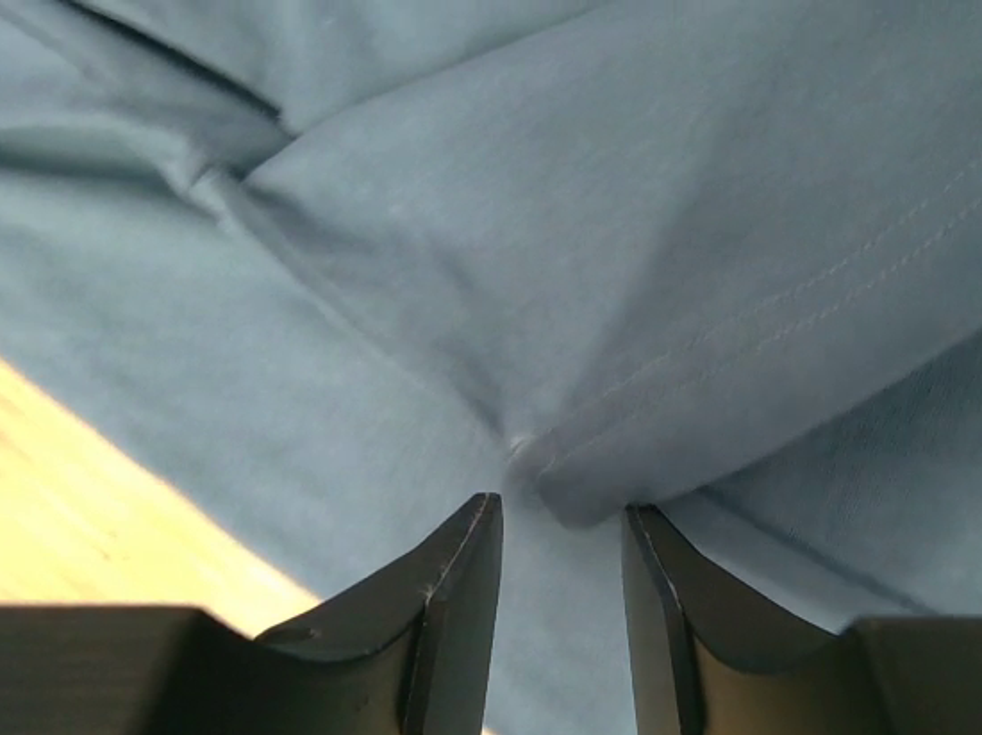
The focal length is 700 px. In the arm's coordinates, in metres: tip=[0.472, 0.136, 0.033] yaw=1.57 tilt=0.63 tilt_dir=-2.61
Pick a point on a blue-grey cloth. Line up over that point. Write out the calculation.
Blue-grey cloth: at (772, 268)
Where the gripper would land: (573, 492)
Error right in the image: about 0.039 m
Error up in the image: about 0.052 m
Image right, in the arm's axes = (cos(yaw), sin(yaw)) = (cos(1.57), sin(1.57)) = (0.001, 1.000)
Image up, in the arm's axes = (-sin(yaw), cos(yaw)) = (-1.000, 0.001)
Move = error right * image right + error up * image up = 0.039 * (0.001, 1.000) + 0.052 * (-1.000, 0.001) = (-0.052, 0.039) m
Target = tip + move = (0.472, 0.136) + (-0.052, 0.039) = (0.420, 0.175) m
Distance to move = sqrt((-0.052)^2 + 0.039^2) = 0.065 m
Lined up before moving (within 0.02 m)? 0.065 >= 0.02, so no
